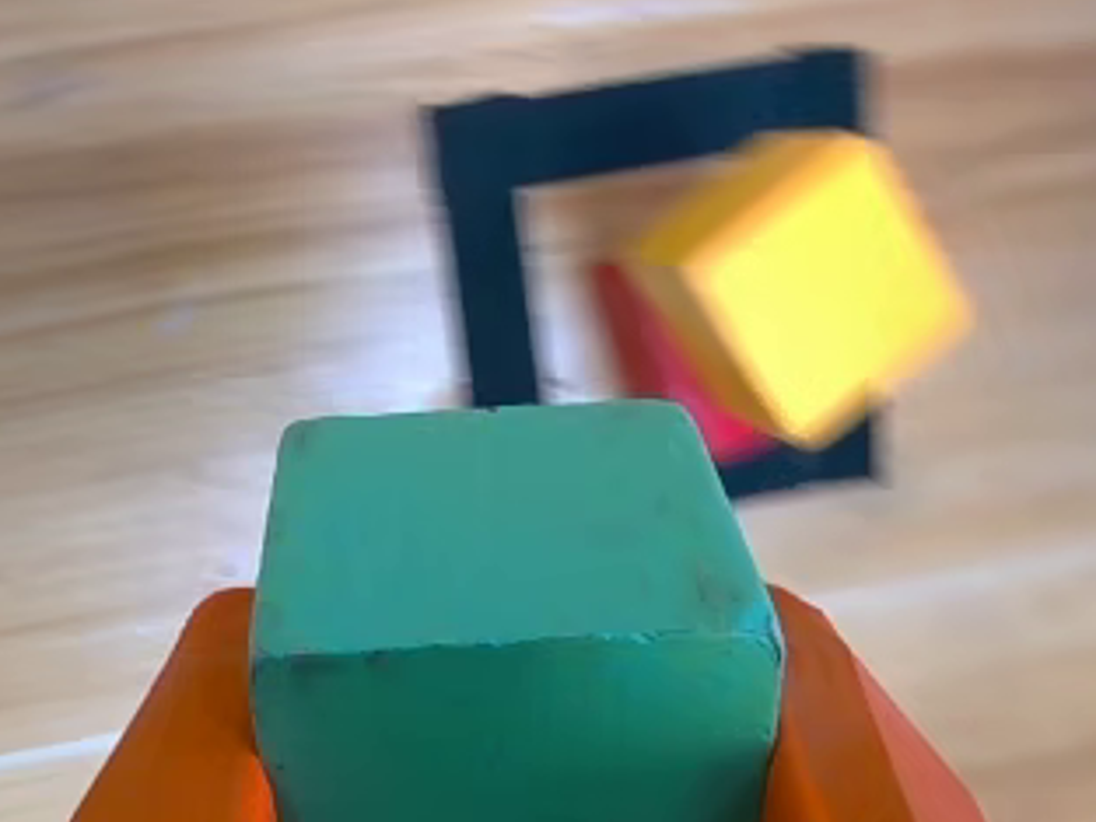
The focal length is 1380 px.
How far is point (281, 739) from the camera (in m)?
0.115
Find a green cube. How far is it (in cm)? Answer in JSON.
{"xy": [512, 669], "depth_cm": 11.2}
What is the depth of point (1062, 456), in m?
0.344
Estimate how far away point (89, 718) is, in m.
0.325
